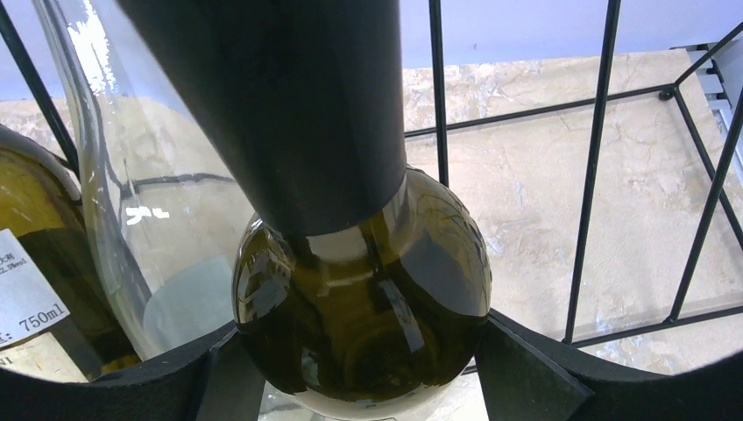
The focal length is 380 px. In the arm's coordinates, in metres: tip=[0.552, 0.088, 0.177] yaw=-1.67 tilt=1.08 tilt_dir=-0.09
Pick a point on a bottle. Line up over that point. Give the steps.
Bottle: pixel (66, 344)
Where the gripper would land: (372, 308)
Gap right in the picture: about -0.138 m
Gap up in the picture: about -0.012 m
Picture right, in the arm's axes = (cos(yaw), sin(yaw)) = (cos(-1.67), sin(-1.67)) = (-0.099, -0.995)
Picture up, in the arm's axes = (-sin(yaw), cos(yaw)) = (0.995, -0.099)
Move = gap right * picture right + gap up * picture up = -0.138 * (-0.099, -0.995) + (-0.012) * (0.995, -0.099) = (0.002, 0.138) m
New position = tip + move = (0.552, 0.088) + (0.002, 0.138) = (0.554, 0.226) m
Distance to move = sqrt(0.002^2 + 0.138^2) = 0.138 m
Lined up before moving (within 0.02 m)? 0.138 >= 0.02, so no
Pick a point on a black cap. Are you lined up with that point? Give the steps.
Black cap: pixel (282, 67)
Where the gripper would land: (372, 308)
Gap right in the picture: about -0.010 m
Gap up in the picture: about 0.018 m
Picture right, in the arm's axes = (cos(yaw), sin(yaw)) = (cos(-1.67), sin(-1.67)) = (-0.099, -0.995)
Picture up, in the arm's axes = (-sin(yaw), cos(yaw)) = (0.995, -0.099)
Move = gap right * picture right + gap up * picture up = -0.010 * (-0.099, -0.995) + 0.018 * (0.995, -0.099) = (0.019, 0.008) m
New position = tip + move = (0.552, 0.088) + (0.019, 0.008) = (0.571, 0.096) m
Distance to move = sqrt(0.019^2 + 0.008^2) = 0.021 m
Lined up (within 0.02 m)? 0.021 >= 0.02, so no
